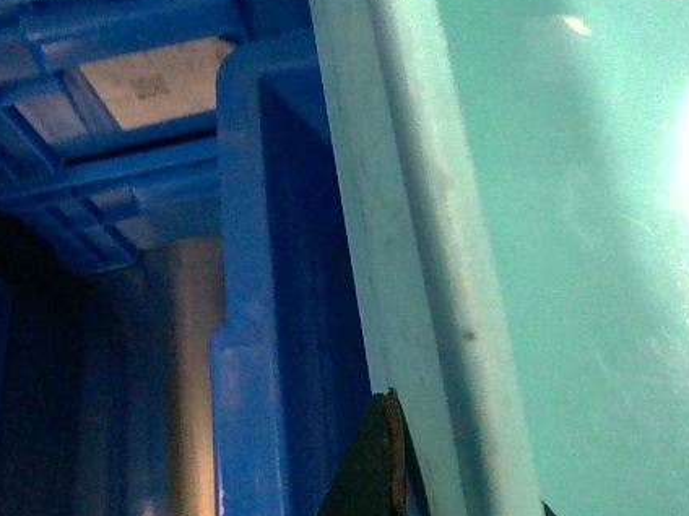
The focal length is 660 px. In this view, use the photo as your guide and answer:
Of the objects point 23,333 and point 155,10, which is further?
point 23,333

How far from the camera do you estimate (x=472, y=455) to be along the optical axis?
66mm

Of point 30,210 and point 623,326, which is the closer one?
point 623,326

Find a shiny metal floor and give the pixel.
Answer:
(161, 406)

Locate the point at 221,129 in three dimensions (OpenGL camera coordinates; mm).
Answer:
(-45, 47, -242)

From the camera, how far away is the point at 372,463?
0.263 feet

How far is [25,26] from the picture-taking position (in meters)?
0.32

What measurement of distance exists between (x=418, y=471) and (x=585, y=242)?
81 millimetres

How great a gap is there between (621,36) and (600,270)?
0.05m

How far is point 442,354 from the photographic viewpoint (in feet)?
0.22

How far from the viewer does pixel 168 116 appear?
1.402 ft

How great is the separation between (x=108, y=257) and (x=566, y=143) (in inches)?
19.15

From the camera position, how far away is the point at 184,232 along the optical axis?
56.3 centimetres

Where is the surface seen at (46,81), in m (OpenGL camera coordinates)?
(-0.167, 0.099, -0.371)

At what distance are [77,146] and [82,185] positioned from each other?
35mm

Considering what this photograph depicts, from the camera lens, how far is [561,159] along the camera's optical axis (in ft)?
0.48

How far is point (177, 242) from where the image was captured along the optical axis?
0.58 m

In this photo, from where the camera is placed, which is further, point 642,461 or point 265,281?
point 265,281
